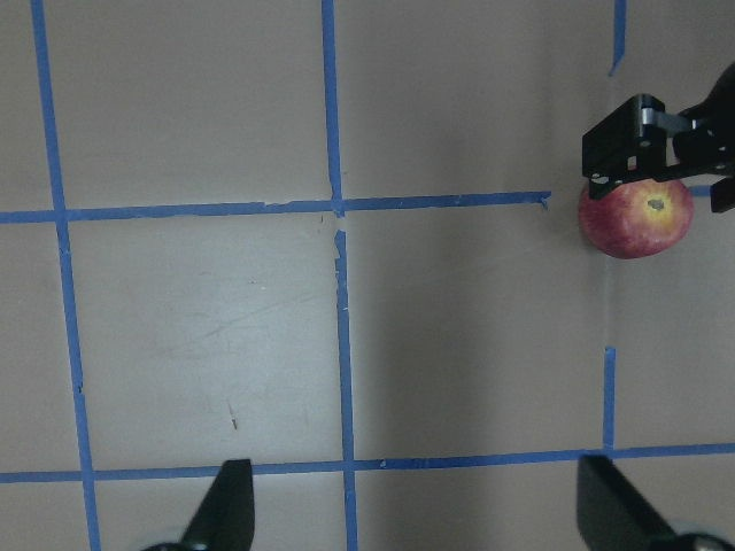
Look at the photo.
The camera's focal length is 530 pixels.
(1) what depth is the spot at column 519, row 339 at
(A) 0.476 metres (B) 0.952 metres
Solution: A
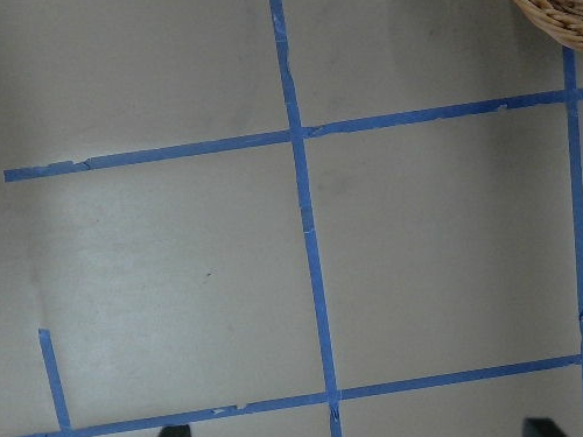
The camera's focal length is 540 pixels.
(2) what depth is the spot at column 402, row 416 at
(A) 5.071 metres (B) 1.071 metres (C) 2.330 metres (D) 0.492 metres
Solution: D
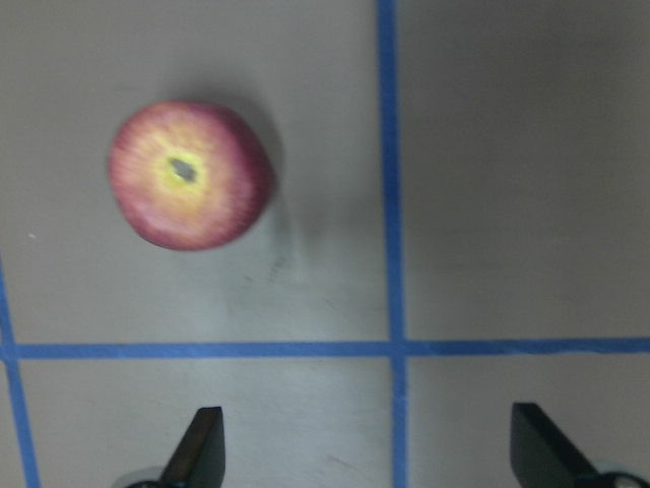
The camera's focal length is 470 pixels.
(3) what depth is the spot at column 458, row 101 at
(A) 0.255 metres (B) 0.593 metres (C) 0.389 metres (D) 0.905 metres
Solution: A
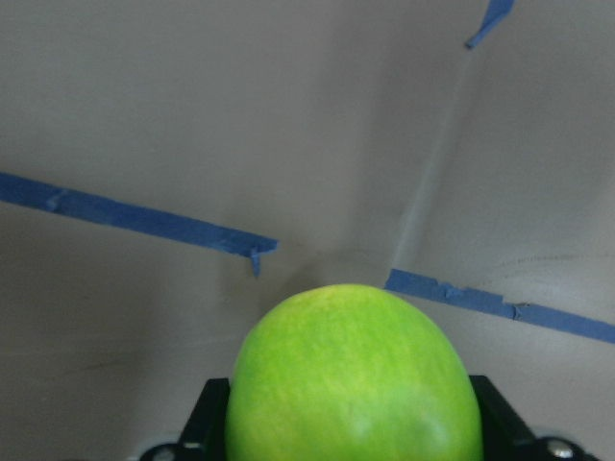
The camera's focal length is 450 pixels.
(4) what depth is the spot at column 534, row 135 at
(A) 0.043 metres (B) 0.090 metres (C) 0.190 metres
Solution: C
